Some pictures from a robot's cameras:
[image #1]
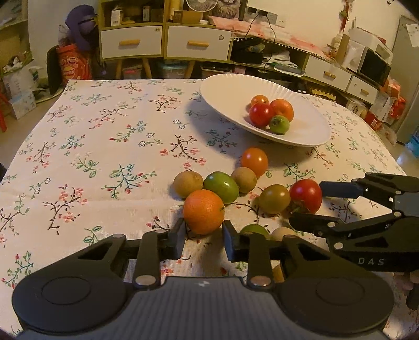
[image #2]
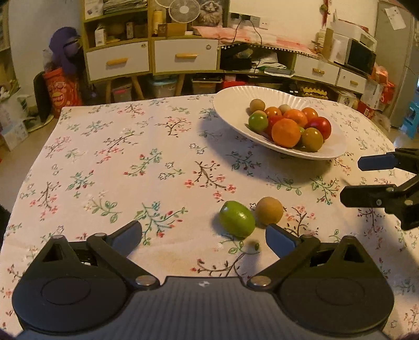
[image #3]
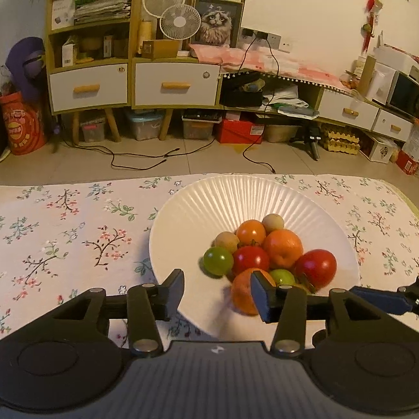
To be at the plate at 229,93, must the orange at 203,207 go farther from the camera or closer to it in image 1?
farther

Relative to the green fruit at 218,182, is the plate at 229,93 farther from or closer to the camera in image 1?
farther

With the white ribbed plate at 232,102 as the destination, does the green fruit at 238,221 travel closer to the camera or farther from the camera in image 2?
farther

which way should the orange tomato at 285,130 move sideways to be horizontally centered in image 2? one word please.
left

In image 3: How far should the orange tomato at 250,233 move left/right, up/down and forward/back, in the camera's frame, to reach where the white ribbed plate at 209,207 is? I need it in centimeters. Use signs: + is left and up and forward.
4.2, 2.7, 2.4

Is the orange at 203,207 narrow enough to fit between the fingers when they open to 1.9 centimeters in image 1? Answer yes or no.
No

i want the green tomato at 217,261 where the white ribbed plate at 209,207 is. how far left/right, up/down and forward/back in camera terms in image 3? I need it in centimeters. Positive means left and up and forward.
1.0, 5.0, 5.7

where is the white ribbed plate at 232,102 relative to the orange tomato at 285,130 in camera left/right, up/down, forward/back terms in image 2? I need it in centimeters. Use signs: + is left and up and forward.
5.2, 6.3, 7.5

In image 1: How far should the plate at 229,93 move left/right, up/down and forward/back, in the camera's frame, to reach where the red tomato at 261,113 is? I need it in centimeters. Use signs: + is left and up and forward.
-3.8, -5.0, -4.4

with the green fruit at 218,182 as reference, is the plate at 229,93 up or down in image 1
up

